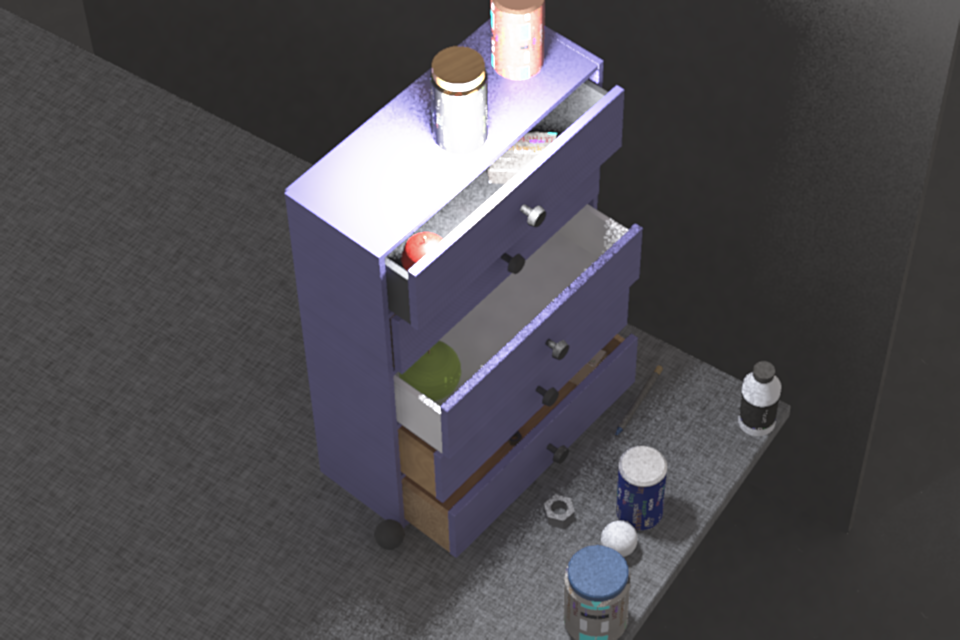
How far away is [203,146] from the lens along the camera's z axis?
3580 millimetres

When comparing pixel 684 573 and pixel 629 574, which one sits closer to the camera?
pixel 629 574

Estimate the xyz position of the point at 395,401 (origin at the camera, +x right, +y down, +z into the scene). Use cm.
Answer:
(-11.0, 10.6, 291.1)

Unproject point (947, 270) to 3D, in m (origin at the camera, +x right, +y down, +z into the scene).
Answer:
(0.932, -0.099, 4.461)

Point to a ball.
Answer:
(389, 534)

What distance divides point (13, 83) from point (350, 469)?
1001 millimetres

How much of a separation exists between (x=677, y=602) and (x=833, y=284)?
2.382 feet

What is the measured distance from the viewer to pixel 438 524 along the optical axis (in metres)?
3.07

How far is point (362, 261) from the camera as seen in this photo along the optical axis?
8.817 feet

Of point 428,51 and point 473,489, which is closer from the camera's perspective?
point 473,489

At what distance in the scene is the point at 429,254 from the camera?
2.67 meters

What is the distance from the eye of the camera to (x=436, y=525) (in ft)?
10.09

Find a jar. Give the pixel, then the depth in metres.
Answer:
[459,100], 2.664 metres

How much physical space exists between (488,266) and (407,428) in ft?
1.24

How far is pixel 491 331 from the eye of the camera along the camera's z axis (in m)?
3.03

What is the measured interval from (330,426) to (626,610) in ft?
1.56

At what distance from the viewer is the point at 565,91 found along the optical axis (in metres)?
2.81

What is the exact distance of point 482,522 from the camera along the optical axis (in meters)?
3.10

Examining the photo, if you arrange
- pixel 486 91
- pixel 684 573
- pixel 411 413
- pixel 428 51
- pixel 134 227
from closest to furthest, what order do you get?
pixel 486 91, pixel 411 413, pixel 134 227, pixel 428 51, pixel 684 573
